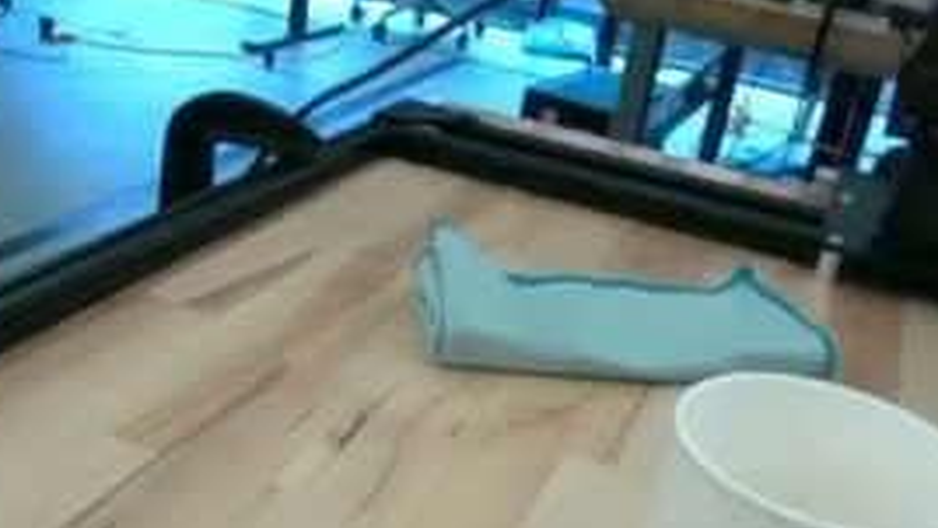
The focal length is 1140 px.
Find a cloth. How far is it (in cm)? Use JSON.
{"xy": [526, 323], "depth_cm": 53.5}
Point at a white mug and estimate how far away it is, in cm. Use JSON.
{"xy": [806, 466], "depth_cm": 33.1}
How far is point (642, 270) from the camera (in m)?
0.675
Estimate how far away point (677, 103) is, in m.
2.753
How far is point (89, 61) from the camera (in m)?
3.790
